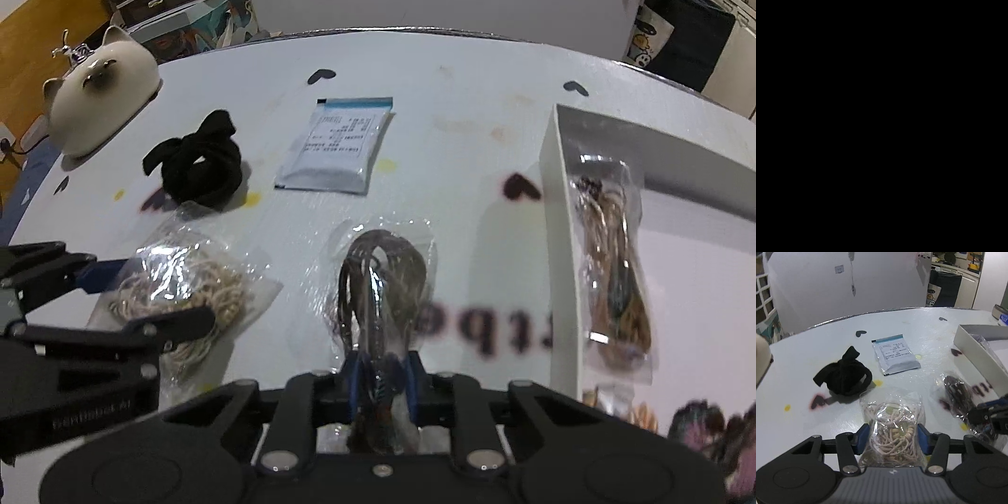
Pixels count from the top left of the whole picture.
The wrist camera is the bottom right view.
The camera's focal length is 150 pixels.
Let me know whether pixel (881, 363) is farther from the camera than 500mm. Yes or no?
no
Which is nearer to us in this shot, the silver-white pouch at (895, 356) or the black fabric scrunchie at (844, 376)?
the black fabric scrunchie
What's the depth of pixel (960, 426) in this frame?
17.6cm
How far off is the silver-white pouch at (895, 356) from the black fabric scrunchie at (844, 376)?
10.5cm
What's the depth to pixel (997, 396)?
20.5cm
